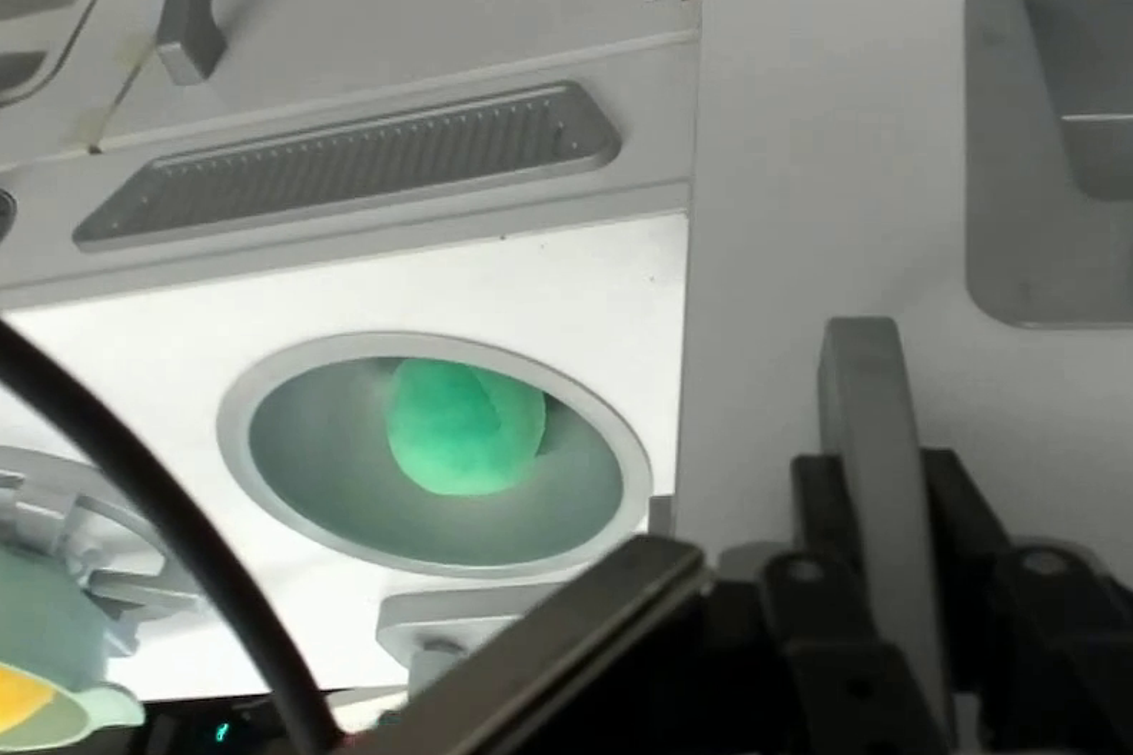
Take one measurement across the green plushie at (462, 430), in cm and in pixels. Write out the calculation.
Real size ≈ 6.1 cm
Endpoints: (386, 419), (541, 442)
Apparent size = √((541 − 386)² + (442 − 419)²) = 157 px
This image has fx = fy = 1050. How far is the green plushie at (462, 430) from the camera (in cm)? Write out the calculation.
Distance = focal length × real size / apparent size = 1050 × 6.1 / 157 = 40.8 cm
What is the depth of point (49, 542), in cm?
41.6
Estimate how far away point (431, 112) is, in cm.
36.1
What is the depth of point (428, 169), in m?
0.341
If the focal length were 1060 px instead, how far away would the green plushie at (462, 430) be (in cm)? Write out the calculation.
Distance = focal length × real size / apparent size = 1060 × 6.1 / 157 = 41.2 cm
